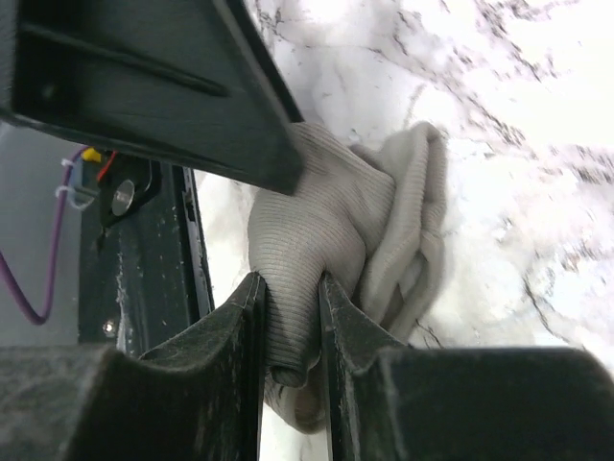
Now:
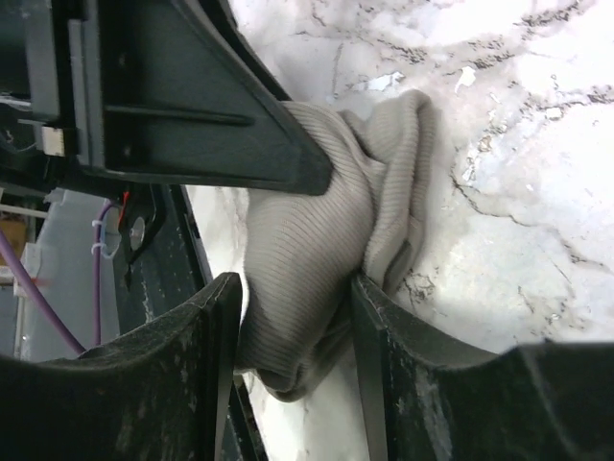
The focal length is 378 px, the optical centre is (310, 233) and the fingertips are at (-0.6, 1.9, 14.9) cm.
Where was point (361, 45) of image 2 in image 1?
[447, 95]
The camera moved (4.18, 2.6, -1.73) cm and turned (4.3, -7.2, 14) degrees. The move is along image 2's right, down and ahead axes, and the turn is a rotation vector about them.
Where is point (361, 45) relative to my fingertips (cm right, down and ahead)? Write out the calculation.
In image 1: (447, 95)
Lens distortion: small
Without the rotation = (447, 95) rotated by (-4.3, 7.2, -14) degrees = (463, 85)
Parallax in x = 463 - 361 = 102 px
Pixels from centre = 463 - 310 = 153 px
Depth = (focal length · move right - pixels from centre · move ahead) / parallax = (378 · 4.18 - 153 · (-1.73)) / 102 = (1580.04 - (-264.69)) / 102 = 1844.73 / 102 = 18.1 cm
Right of the camera = (x - centre x) · depth / focal length = (361 - 310) · 18.1 / 378 = 2.4 cm
Down from the camera = (y - centre y) · depth / focal length = (45 - 233) · 18.1 / 378 = -9.0 cm
From the fingertips = (right, down, depth) - fingertips = (2.4, -9.0, 18.1) - (-0.6, 1.9, 14.9) = (3.0, -10.9, 3.2) cm
Between the fingers? no
